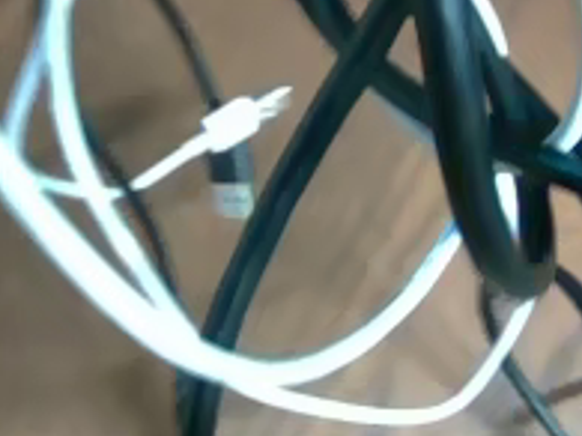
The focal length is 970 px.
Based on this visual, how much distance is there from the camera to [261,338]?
1.100ft

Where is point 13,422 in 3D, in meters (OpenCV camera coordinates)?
(-0.092, 0.068, 0.317)

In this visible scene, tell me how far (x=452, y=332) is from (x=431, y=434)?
0.036m

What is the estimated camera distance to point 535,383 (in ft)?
1.129

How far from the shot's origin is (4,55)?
1.163 feet

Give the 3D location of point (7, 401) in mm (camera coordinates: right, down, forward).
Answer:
(-95, 61, 318)

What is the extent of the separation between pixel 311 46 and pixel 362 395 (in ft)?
0.435

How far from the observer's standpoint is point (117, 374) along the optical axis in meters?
0.325

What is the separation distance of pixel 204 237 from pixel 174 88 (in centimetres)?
5.9

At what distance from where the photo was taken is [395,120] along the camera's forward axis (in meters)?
0.367

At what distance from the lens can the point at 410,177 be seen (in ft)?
1.183

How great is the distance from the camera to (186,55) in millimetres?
364

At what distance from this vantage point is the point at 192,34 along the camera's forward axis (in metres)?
0.367

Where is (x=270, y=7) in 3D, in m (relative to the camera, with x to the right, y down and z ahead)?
(-0.009, -0.081, 0.374)

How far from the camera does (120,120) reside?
1.158ft

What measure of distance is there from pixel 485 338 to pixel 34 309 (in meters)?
0.157

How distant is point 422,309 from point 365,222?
0.120 ft
